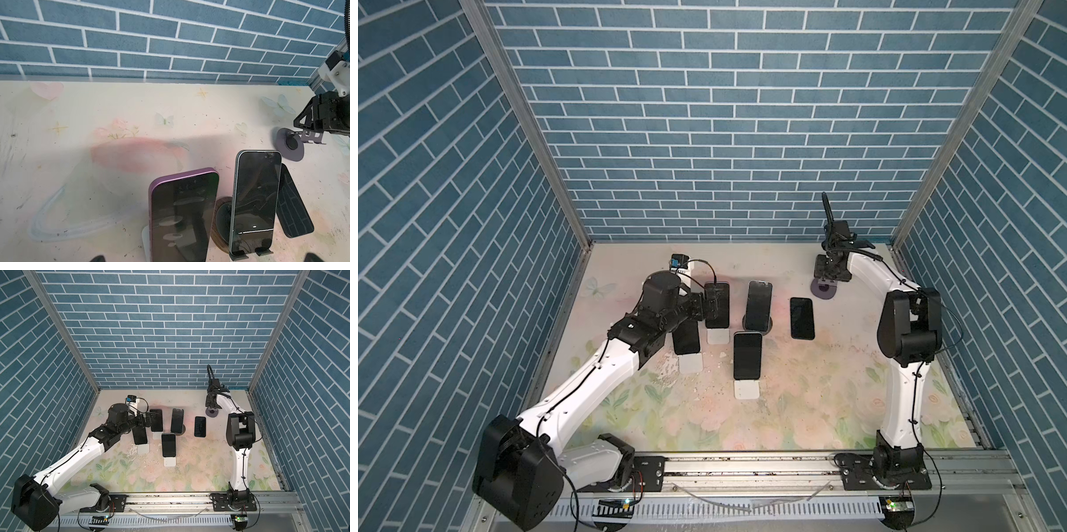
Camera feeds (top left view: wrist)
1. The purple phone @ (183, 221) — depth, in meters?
Around 0.198 m.
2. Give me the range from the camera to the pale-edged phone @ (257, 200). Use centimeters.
Roughly 26.0 cm from the viewpoint.
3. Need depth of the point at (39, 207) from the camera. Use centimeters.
The camera is 30.6 cm from the point at (39, 207).
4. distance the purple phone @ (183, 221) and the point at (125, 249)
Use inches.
Roughly 5.5 in in a straight line.
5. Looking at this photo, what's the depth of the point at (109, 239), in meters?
0.292 m.
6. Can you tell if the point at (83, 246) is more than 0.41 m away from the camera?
no
